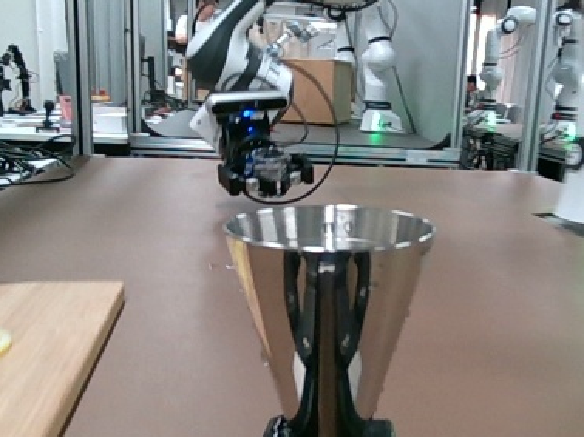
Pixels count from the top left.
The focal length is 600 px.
Input: Next: the metal cup located at x=326, y=298 or point x=119, y=392, which is closer to the camera?
Output: the metal cup located at x=326, y=298
Input: From where this photo was taken, how far away is point x=74, y=116? Roughly is fine. Spell it out.
Output: one hundred fifty centimetres
Input: Could you estimate how far point x=281, y=71 is from the camera? Roughly is fine. Spell it out.
Output: ninety-three centimetres
Input: Distance of point x=544, y=8 from the lens? Roughly is fine. Spell it out.
Output: one hundred fifty-one centimetres
Input: So how far away from us is point x=240, y=406 in this picture? Roughly is fine. Spell it out.
Output: thirty-nine centimetres
Input: Which lies at a shorter distance from the camera: point x=28, y=284 or point x=566, y=354?
Output: point x=566, y=354
